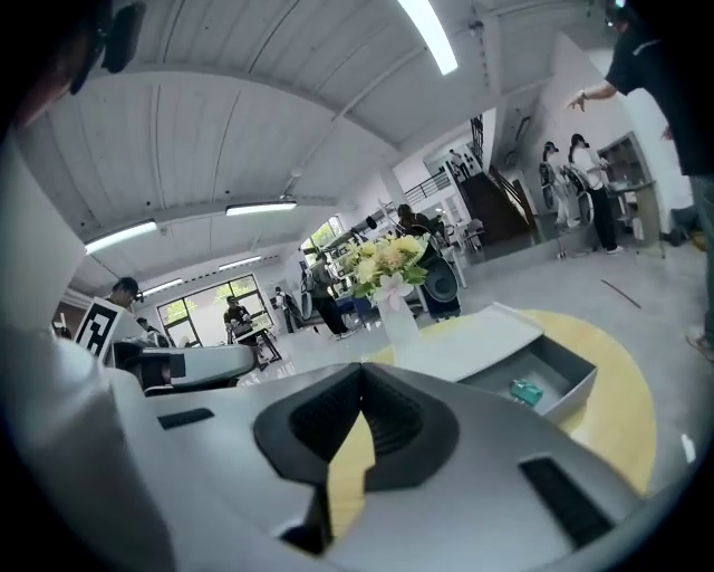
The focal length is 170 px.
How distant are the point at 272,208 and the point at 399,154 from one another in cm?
242.6

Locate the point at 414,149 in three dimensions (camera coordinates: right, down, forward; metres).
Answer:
(0.894, -2.335, 2.430)

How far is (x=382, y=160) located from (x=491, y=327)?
3.558 m

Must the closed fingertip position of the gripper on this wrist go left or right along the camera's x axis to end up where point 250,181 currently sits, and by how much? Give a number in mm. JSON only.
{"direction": "left", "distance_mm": 1683}

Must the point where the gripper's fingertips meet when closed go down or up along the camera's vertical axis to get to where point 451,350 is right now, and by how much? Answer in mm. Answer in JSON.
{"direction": "down", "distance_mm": 62}

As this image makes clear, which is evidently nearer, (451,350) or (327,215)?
(451,350)

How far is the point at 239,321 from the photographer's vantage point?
3049mm

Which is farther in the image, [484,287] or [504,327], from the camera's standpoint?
[484,287]

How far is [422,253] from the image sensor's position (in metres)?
0.307

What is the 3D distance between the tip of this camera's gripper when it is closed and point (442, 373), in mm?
179

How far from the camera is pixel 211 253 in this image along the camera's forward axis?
3188 millimetres

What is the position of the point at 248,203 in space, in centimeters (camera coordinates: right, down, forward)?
(-169.4, -115.2, 205.7)

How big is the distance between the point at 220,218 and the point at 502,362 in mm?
3711

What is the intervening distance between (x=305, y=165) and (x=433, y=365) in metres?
3.039

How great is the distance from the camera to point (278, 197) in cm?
276.4

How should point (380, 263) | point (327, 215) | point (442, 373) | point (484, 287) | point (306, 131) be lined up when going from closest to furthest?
point (442, 373) < point (380, 263) < point (306, 131) < point (484, 287) < point (327, 215)

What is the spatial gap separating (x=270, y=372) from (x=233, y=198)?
3.014 m

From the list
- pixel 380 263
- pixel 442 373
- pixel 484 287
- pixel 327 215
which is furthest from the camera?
pixel 327 215

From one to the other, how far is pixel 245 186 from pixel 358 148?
189.6 centimetres

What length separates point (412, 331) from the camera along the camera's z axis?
36.5 cm

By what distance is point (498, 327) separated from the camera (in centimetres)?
23.7

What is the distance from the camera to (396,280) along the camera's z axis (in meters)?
0.310

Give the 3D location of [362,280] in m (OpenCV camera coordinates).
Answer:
(-0.003, -0.003, 0.351)

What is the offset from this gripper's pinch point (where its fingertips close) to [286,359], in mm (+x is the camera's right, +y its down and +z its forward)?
(-1517, 1466, 2868)

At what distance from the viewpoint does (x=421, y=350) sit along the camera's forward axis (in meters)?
0.296

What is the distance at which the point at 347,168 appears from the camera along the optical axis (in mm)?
2831

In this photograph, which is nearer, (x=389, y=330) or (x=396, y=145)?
(x=389, y=330)
